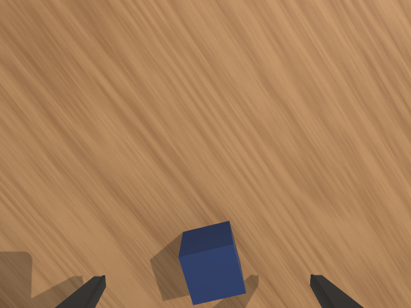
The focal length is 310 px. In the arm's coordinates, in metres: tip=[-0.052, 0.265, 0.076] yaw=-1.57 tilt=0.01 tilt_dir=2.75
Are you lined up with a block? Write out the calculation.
Block: pixel (211, 263)
Going straight down, the gripper lands at: (207, 272)
Offset right in the image ≈ 0.002 m
Offset up in the image ≈ 0.004 m
Image right, in the arm's axes = (cos(yaw), sin(yaw)) = (cos(-1.57), sin(-1.57)) = (0.001, -1.000)
Image up, in the arm's axes = (-sin(yaw), cos(yaw)) = (1.000, 0.001)
Move = offset right × image right + offset up × image up = 0.002 × (0.001, -1.000) + 0.004 × (1.000, 0.001) = (0.004, -0.002) m
Goal = tip + move = (-0.052, 0.265) + (0.004, -0.002) = (-0.048, 0.263) m
Length of the move = √(0.004² + (-0.002)²) = 0.004 m
Lined up (within 0.02 m)? 0.004 < 0.02, so yes
